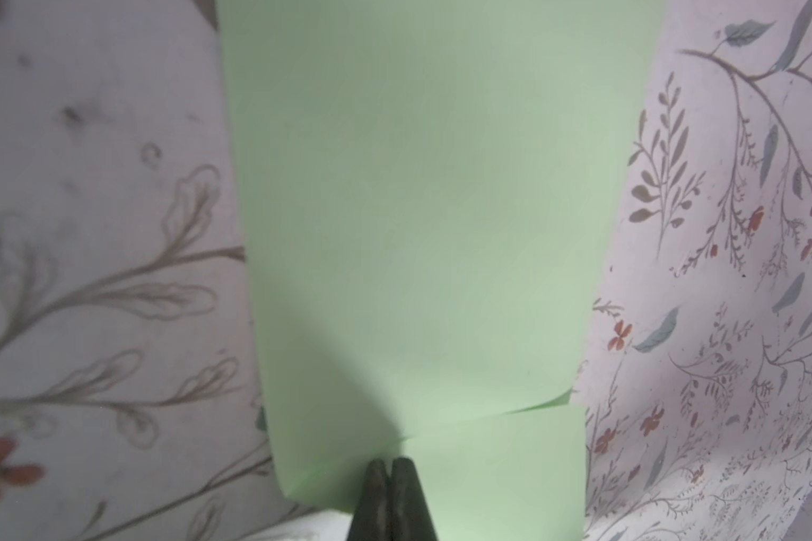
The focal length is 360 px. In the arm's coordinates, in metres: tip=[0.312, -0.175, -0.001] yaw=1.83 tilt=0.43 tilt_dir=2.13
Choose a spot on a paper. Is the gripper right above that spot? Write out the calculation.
Paper: pixel (426, 210)
Spot straight below the gripper: (384, 470)
Gap right in the image ≈ 0.010 m
Gap up in the image ≈ 0.066 m
Image right, in the arm's axes = (cos(yaw), sin(yaw)) = (cos(1.83), sin(1.83)) = (-0.256, 0.967)
Image up, in the arm's axes = (-sin(yaw), cos(yaw)) = (-0.967, -0.256)
Move = gap right · image right + gap up · image up = 0.010 · (-0.256, 0.967) + 0.066 · (-0.967, -0.256) = (-0.066, -0.007) m
Target = tip + move = (0.312, -0.175) + (-0.066, -0.007) = (0.246, -0.182) m
Distance to move = √((-0.066)² + (-0.007)²) = 0.066 m
Lined up (within 0.02 m)? 0.066 ≥ 0.02, so no
